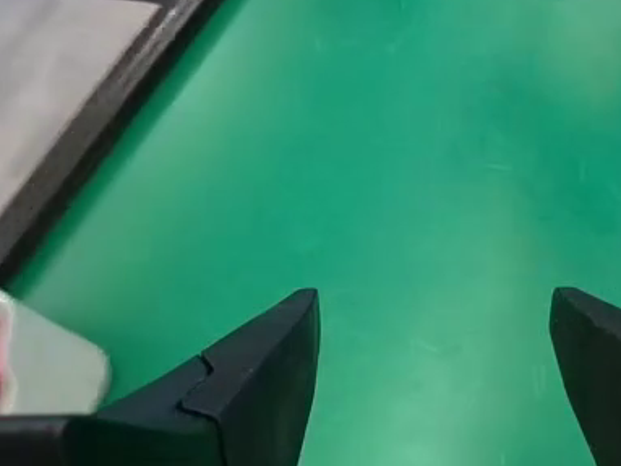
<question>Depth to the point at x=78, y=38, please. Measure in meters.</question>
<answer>About 2.167 m.</answer>
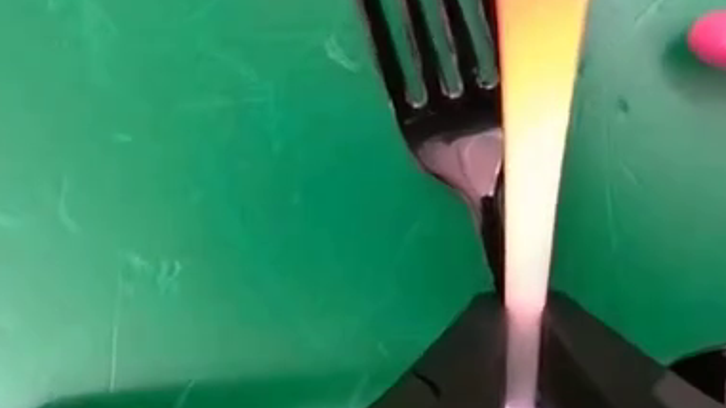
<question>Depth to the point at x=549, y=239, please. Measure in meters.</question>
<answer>About 0.092 m.</answer>
